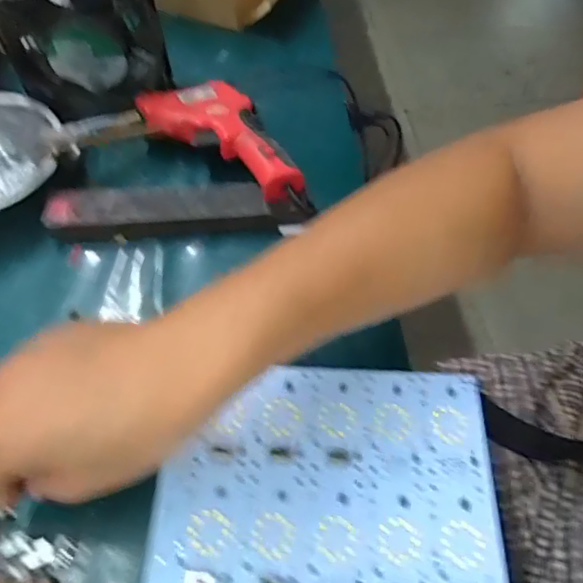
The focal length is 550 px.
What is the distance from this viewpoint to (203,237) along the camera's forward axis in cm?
41.8

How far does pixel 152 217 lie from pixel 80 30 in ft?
0.569

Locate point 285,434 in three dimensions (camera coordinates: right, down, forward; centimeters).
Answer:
(-0.2, 7.8, 32.5)

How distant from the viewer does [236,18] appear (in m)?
0.544

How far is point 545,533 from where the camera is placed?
38.1 centimetres

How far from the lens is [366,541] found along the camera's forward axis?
11.71 inches

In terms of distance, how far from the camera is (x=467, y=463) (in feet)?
1.033

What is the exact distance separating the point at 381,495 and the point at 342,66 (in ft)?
4.806

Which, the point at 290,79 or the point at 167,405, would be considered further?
the point at 290,79

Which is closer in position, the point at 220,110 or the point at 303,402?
the point at 303,402

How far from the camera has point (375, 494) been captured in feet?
1.013

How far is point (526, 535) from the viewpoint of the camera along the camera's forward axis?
1.257 ft

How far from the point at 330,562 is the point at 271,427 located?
73mm

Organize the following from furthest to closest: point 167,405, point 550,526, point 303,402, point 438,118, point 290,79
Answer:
point 438,118
point 290,79
point 550,526
point 303,402
point 167,405

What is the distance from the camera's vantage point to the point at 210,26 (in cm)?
55.4

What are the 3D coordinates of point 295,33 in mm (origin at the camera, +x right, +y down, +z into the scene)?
(5, -271, 548)

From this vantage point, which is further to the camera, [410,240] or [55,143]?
[55,143]

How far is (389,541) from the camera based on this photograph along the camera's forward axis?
11.69 inches

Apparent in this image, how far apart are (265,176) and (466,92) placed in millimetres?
1342

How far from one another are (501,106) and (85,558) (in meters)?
1.581

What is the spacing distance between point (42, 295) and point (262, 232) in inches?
6.29

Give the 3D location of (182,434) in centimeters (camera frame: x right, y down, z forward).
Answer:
(-4.7, 6.0, 25.3)

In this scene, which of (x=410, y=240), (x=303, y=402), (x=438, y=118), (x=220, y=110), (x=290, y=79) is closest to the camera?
(x=410, y=240)
